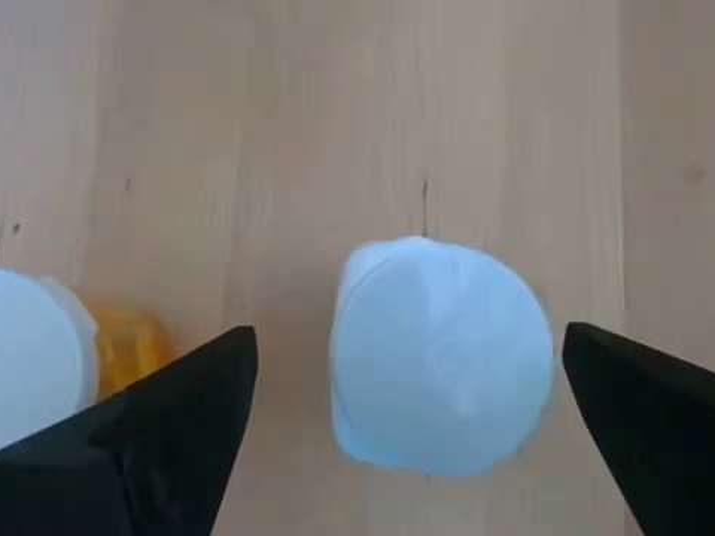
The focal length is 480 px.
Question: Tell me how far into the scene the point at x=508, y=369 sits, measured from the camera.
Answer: 8.1 cm

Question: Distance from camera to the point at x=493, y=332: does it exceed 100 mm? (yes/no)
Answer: no

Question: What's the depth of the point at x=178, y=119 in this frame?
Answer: 17.1 cm

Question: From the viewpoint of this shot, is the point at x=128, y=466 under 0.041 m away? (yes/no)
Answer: no

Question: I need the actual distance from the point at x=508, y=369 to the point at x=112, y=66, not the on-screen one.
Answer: 17.1 cm

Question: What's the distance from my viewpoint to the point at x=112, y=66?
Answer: 17.3 cm

